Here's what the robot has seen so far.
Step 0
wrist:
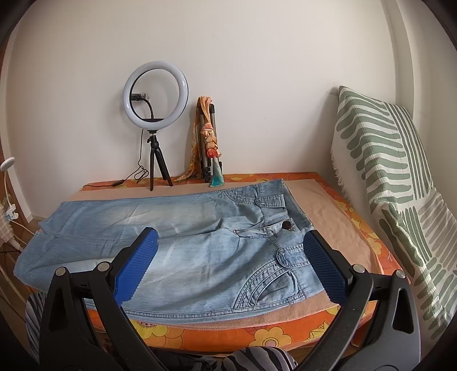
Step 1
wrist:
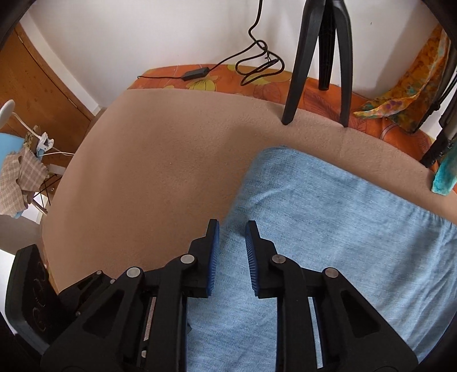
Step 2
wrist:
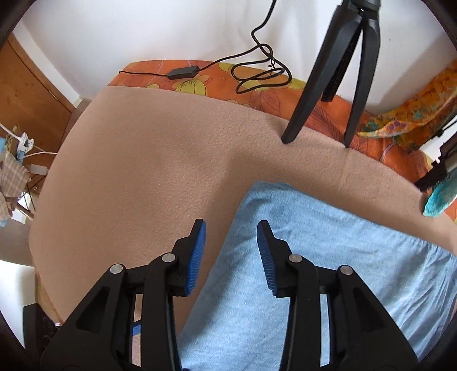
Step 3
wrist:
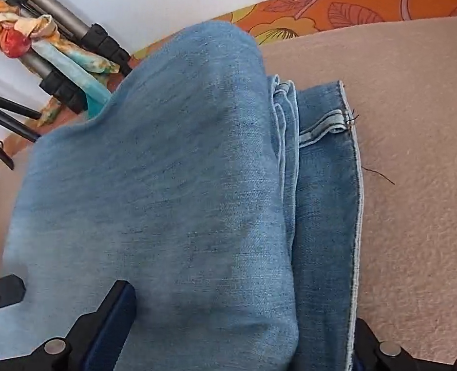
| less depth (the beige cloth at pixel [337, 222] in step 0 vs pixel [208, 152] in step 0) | the beige cloth at pixel [337, 222] in step 0 |
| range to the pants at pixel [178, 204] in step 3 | 0.12m |
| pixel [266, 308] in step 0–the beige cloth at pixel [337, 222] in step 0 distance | 0.35m |
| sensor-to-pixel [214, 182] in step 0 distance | 0.67m |
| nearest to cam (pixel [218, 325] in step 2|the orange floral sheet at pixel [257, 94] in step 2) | pixel [218, 325] in step 2 |
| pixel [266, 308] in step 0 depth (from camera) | 0.24m |
